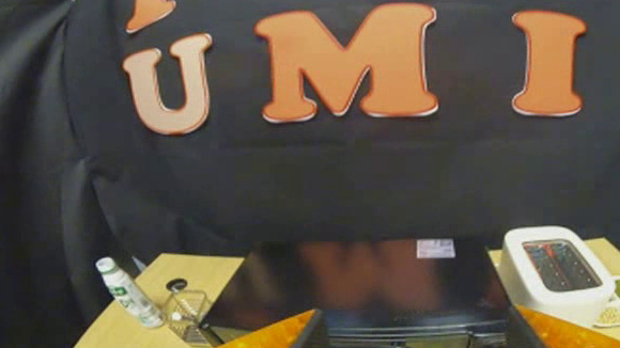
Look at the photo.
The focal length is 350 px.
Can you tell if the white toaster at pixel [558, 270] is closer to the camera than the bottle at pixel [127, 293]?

Yes

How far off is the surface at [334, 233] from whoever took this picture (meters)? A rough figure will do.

0.76 meters

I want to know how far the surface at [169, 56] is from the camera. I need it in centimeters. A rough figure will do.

75 centimeters

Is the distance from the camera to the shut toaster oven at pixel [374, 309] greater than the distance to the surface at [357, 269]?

No

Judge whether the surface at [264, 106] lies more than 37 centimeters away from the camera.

Yes

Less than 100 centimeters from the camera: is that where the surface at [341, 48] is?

Yes

